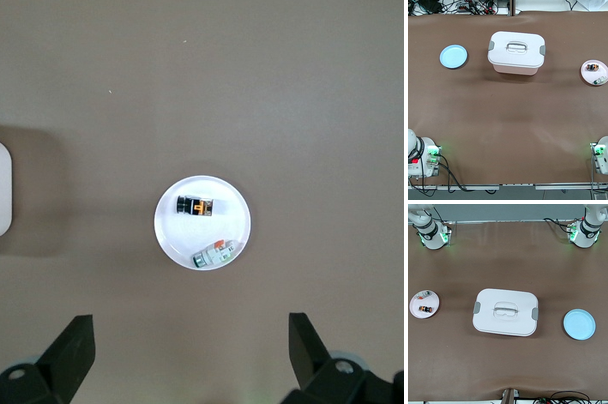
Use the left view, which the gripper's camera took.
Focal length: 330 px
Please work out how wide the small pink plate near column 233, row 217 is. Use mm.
185 millimetres
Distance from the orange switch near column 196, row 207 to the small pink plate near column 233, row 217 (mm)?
81 millimetres
